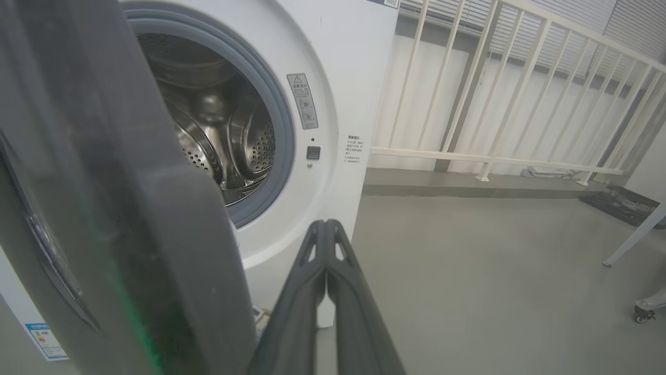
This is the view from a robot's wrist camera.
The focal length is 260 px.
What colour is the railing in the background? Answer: The railing is white.
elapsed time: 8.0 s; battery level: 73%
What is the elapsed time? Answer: 8.0 s
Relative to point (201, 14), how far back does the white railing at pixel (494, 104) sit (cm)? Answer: ~100.4 cm
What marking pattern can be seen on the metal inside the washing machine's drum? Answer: The metal has clusters of small round holes.
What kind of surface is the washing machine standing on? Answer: A smooth grey floor
